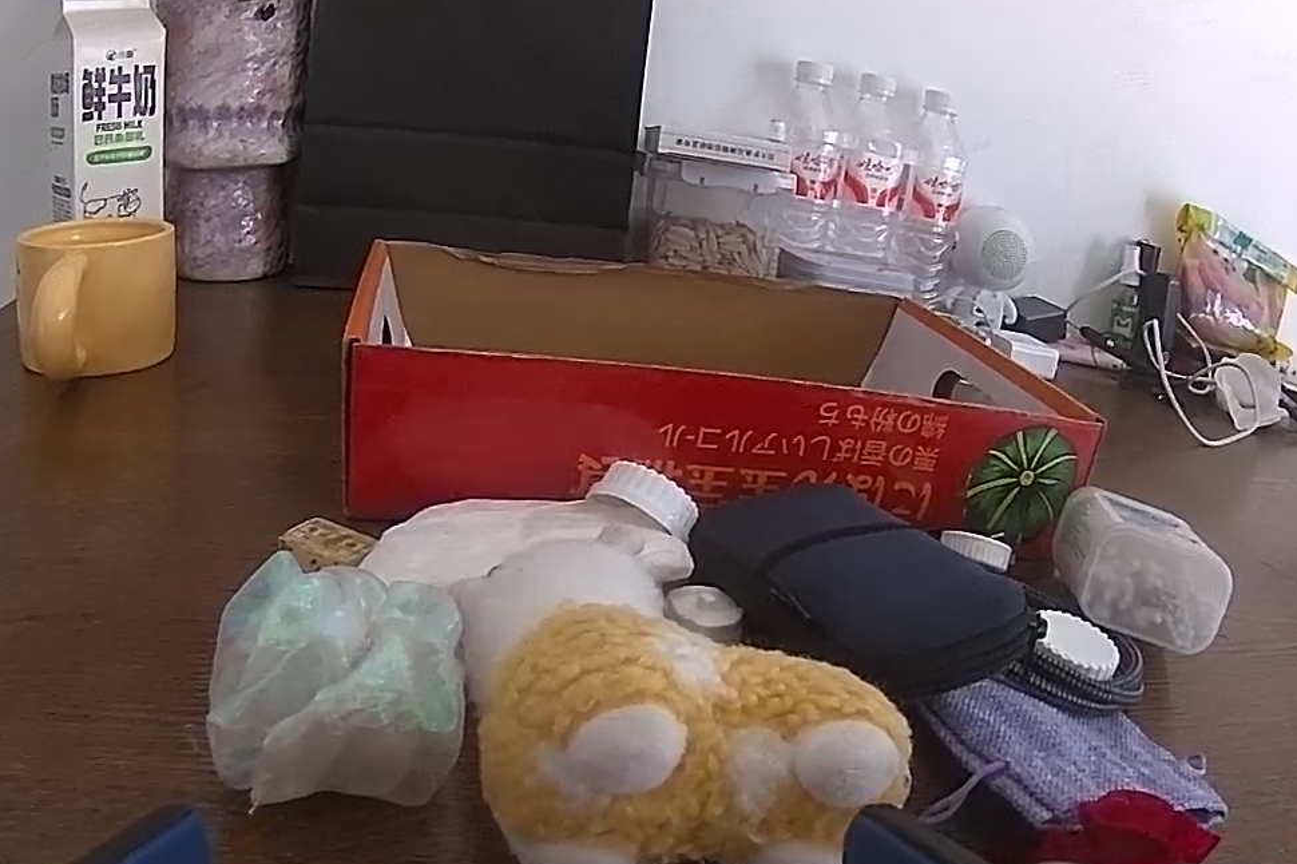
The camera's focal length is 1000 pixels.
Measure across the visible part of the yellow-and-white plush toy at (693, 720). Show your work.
Physical span ~ 9.8 cm
Edges: (479, 720), (904, 720)
Span in pixels = 904 - 479 = 425 px
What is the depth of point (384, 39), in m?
0.674
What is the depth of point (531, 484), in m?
0.385
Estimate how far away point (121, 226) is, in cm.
55.4
